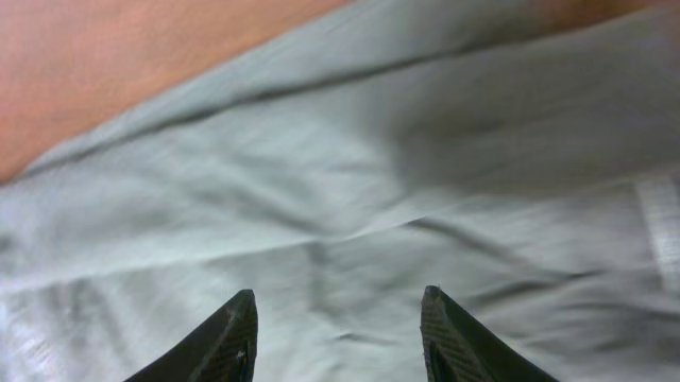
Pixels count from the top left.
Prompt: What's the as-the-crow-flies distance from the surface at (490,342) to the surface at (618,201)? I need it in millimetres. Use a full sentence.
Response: The surface at (490,342) and the surface at (618,201) are 159 mm apart.

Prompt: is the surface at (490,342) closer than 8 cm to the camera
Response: Yes

